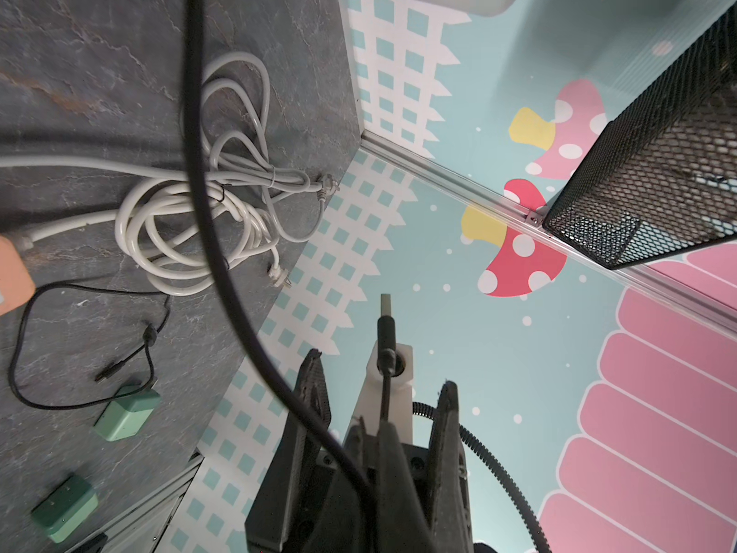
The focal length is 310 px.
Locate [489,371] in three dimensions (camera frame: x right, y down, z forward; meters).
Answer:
(0.247, 0.179, 0.630)

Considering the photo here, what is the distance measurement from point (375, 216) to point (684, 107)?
1.828 ft

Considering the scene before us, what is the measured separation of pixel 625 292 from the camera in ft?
2.097

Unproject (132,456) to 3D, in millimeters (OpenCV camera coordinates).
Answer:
(-313, 224, 418)

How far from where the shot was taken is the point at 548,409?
610mm

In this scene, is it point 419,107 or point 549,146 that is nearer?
point 549,146

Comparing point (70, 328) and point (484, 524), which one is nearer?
point (70, 328)

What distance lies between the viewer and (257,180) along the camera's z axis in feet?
1.109

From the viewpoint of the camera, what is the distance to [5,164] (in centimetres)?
16.1

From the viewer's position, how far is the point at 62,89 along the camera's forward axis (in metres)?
0.178

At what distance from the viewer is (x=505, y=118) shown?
1.548 ft

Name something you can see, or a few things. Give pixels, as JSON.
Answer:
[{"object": "thin cable", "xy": [385, 397]}]

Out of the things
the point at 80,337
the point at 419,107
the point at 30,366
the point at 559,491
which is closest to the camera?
the point at 30,366

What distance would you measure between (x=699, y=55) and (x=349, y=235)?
1.856ft

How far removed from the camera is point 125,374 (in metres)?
0.333

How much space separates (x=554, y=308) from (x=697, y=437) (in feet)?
1.069

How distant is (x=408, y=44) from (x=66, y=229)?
452 mm

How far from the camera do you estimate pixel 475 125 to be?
0.515 meters
